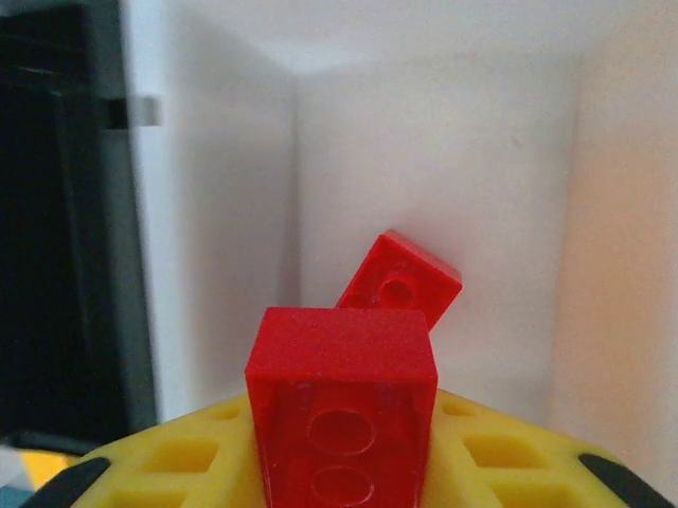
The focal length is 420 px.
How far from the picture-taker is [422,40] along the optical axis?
14.7cm

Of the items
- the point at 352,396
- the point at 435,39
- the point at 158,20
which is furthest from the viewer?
the point at 435,39

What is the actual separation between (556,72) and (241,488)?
0.495 ft

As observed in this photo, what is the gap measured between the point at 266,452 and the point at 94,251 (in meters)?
0.168

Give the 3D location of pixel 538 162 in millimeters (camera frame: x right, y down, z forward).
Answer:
(71, -32, 144)

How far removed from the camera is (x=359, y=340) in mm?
73

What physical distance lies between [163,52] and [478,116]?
104 mm

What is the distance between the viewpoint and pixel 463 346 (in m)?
0.162

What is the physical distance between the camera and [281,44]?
0.141 m

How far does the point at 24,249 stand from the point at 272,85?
0.134 meters

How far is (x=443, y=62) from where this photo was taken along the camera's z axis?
14.7cm

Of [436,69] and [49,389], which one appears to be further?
[49,389]

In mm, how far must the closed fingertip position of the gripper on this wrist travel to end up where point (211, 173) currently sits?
73

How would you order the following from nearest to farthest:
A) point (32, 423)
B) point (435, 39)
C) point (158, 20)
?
point (158, 20), point (435, 39), point (32, 423)

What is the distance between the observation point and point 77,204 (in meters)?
0.199

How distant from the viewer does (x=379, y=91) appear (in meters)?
0.154

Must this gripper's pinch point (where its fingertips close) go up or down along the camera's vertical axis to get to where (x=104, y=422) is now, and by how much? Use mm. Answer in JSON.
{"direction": "down", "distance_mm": 37}

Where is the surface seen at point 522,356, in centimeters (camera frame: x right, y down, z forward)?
(7.2, 3.8, 15.7)

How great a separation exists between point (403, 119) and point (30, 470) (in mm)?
273

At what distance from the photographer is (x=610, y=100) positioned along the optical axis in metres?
0.127

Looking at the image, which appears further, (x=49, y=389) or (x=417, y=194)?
(x=49, y=389)

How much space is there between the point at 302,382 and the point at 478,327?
4.40 inches

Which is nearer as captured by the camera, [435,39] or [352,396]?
[352,396]

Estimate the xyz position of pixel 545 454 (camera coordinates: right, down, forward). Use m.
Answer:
(0.032, 0.030, 0.063)

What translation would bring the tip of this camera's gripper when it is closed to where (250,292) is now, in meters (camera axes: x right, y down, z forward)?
(-0.029, -0.023, 0.045)

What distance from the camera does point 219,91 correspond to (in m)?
0.118

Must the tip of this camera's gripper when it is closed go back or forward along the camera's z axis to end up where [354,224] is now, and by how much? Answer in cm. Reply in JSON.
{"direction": "forward", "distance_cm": 7.3}
